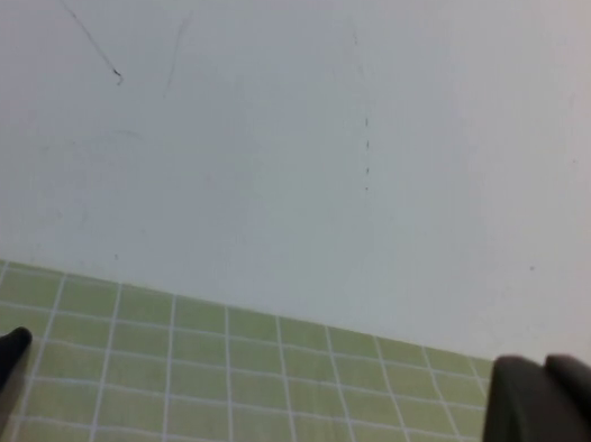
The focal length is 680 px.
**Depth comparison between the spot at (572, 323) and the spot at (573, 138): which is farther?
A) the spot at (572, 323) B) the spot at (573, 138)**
A

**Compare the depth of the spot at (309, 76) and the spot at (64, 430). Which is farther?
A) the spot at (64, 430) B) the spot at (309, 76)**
B

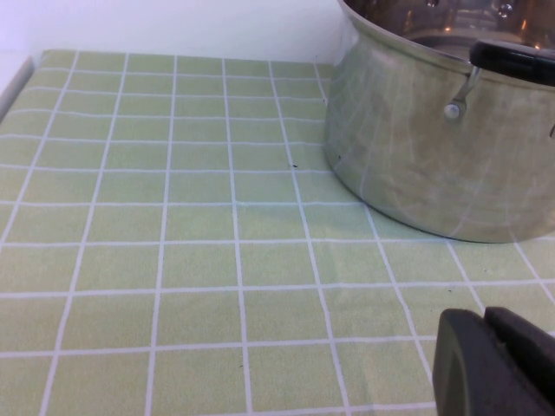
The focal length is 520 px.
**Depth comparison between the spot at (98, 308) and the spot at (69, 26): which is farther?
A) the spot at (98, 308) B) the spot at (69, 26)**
B

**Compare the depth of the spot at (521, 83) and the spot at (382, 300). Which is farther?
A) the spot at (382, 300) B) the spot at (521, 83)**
A

